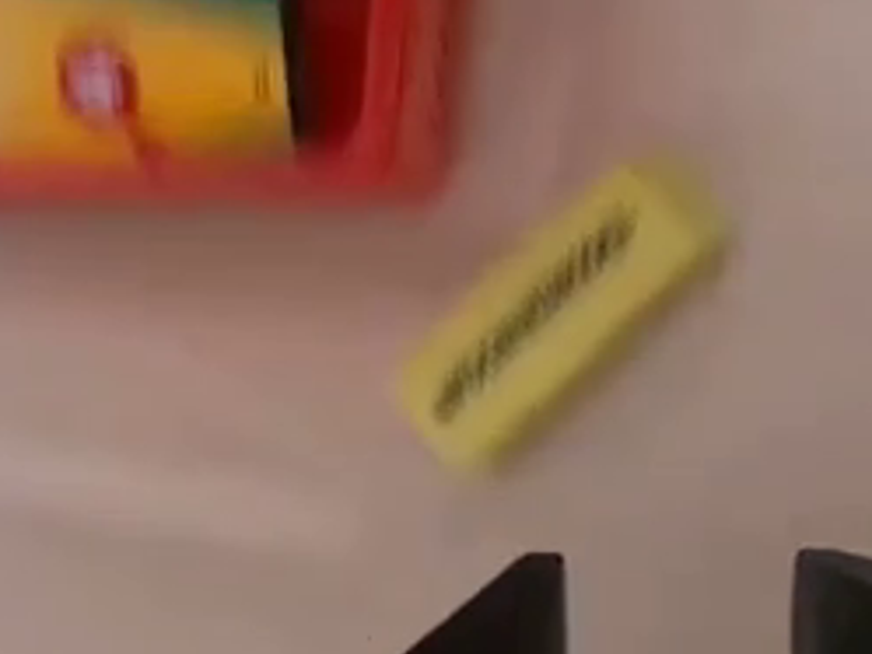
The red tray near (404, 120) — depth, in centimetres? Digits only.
17.7
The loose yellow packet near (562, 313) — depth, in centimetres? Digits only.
18.3
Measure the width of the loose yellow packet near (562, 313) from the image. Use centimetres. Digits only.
2.4
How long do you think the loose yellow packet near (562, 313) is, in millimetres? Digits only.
61
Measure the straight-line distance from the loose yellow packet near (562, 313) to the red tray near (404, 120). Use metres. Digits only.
0.039
